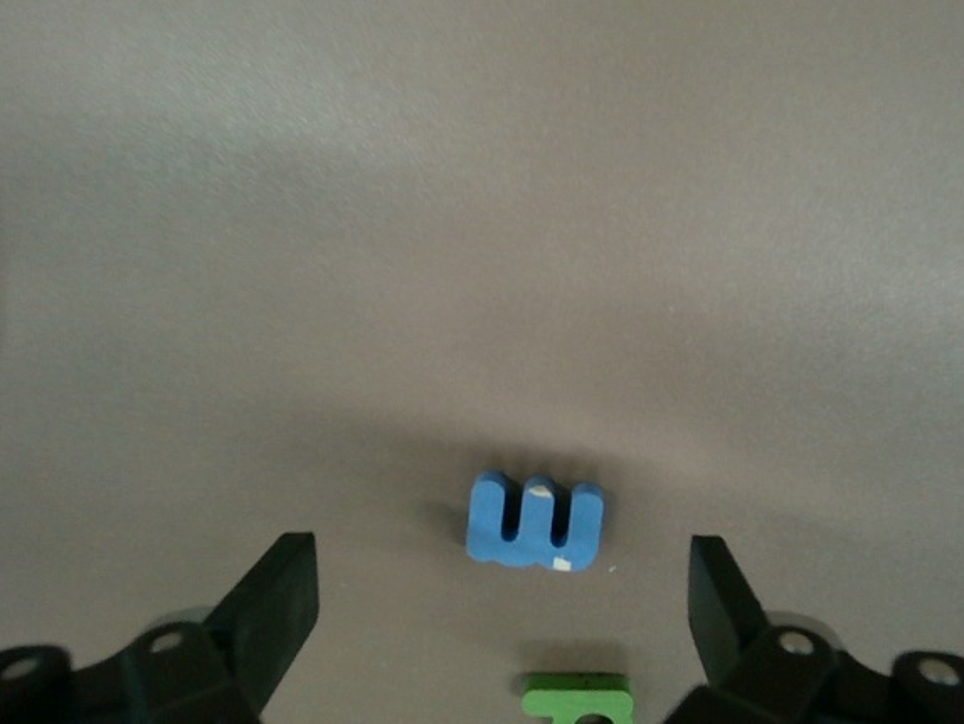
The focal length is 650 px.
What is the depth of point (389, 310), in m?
0.180
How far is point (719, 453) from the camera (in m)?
0.182
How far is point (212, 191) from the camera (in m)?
0.177
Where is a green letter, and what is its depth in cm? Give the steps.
Position in the image: (576, 697)
Opposite edges: (522, 697), (633, 697)
Apparent size = 633 - 522 = 111 px
Physical size ≈ 3.2 cm
Distance from the camera = focal length × physical size / apparent size = 650 × 3.2 / 111 = 18.7 cm
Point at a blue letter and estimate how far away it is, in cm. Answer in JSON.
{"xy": [534, 522], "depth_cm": 17.9}
